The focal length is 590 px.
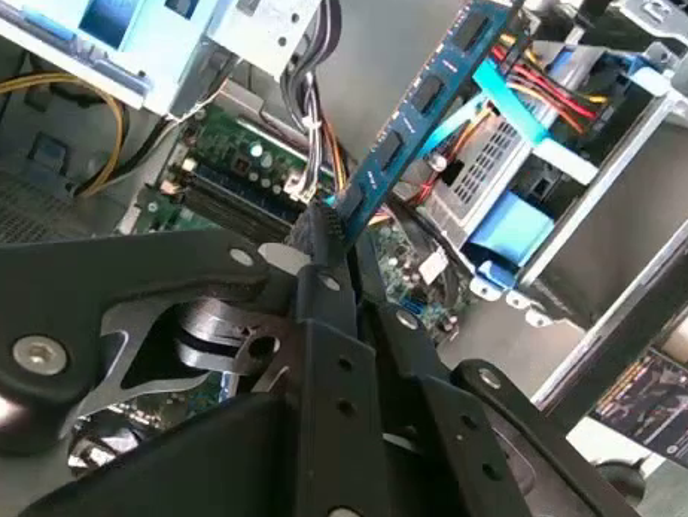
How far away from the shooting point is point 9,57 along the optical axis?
13.28 inches

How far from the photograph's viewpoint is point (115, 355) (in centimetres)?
9.3

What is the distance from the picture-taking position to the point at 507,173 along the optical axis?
0.947 ft

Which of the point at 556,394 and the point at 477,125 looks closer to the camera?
the point at 556,394

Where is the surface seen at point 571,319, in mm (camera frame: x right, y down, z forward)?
(116, 32, 312)

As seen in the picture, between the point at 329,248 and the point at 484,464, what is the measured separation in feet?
0.236

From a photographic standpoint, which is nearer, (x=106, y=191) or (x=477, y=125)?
(x=477, y=125)

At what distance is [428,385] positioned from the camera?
0.344 ft

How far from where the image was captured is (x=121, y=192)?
40.9 cm

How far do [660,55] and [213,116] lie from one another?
0.252 metres

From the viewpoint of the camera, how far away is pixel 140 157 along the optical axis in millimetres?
389

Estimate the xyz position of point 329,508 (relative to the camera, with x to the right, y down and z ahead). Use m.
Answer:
(-0.002, 0.029, 0.067)

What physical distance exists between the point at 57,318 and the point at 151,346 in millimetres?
32

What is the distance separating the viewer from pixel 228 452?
75mm

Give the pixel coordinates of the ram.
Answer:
(434, 90)

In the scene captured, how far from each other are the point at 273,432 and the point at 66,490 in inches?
1.20

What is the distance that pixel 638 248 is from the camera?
32.9 centimetres

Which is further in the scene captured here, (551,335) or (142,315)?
(551,335)
